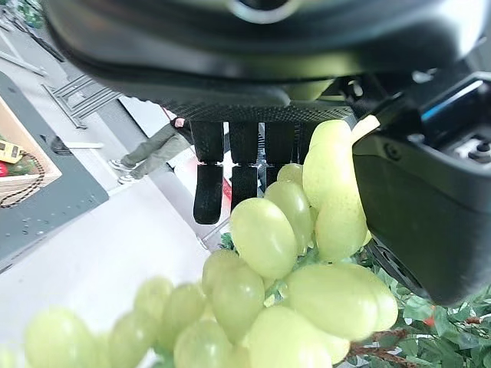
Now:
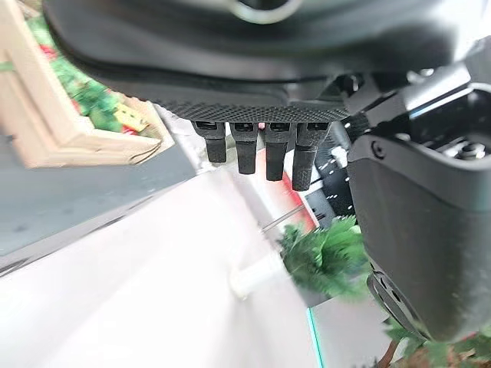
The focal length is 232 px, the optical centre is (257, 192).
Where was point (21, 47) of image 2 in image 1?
out of view
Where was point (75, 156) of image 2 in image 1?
out of view
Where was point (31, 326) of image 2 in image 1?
out of view
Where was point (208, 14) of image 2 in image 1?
on the gripper
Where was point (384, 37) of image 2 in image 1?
on the gripper
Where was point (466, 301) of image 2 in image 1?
on the gripper
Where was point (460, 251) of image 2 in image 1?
on the gripper
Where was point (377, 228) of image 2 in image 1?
on the gripper
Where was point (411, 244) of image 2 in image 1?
on the gripper
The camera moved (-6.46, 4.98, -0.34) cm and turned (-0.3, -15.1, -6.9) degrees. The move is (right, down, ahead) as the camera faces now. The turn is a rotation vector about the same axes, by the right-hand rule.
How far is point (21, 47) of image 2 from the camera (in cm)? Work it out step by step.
In image 1: out of view, so can't triangulate
Estimated depth ≈ 38.7 cm
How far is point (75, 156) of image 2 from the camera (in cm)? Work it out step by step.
In image 1: out of view, so can't triangulate
Estimated depth ≈ 46.3 cm
